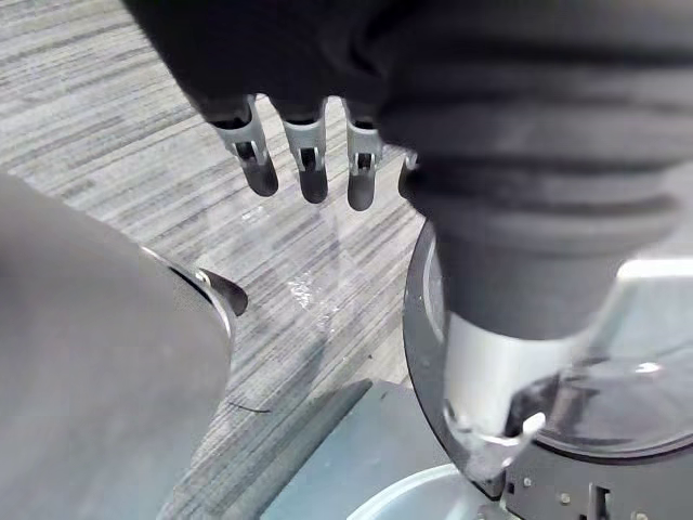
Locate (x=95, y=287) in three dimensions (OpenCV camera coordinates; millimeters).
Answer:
(-116, 7, 147)

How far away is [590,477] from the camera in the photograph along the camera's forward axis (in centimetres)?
26.6

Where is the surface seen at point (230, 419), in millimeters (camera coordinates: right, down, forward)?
(-206, 246, 543)

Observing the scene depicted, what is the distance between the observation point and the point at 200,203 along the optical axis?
57.9 centimetres

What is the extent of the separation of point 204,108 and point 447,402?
0.491ft

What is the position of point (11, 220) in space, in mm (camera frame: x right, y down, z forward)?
(-139, -20, 131)

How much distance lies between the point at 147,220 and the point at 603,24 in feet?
2.044

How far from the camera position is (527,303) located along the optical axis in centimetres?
6.3

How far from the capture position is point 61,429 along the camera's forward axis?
0.374ft

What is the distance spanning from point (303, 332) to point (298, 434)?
182 mm

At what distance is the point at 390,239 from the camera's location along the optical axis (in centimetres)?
76.4

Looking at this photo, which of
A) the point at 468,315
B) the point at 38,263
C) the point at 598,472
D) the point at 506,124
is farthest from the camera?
the point at 598,472

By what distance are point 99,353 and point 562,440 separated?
1.136ft

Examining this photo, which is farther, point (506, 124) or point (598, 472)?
point (598, 472)

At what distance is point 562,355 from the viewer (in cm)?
11.1

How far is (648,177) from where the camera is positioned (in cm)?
4.6

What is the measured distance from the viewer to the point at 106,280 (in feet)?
0.507

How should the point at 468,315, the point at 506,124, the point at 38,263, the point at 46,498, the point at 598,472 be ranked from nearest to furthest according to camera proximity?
the point at 506,124 < the point at 468,315 < the point at 46,498 < the point at 38,263 < the point at 598,472

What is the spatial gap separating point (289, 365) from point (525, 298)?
58.8 centimetres

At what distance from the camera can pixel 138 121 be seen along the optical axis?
554mm

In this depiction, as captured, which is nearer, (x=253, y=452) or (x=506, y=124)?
(x=506, y=124)

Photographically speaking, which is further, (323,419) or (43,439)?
(323,419)

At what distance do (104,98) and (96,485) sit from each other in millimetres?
634
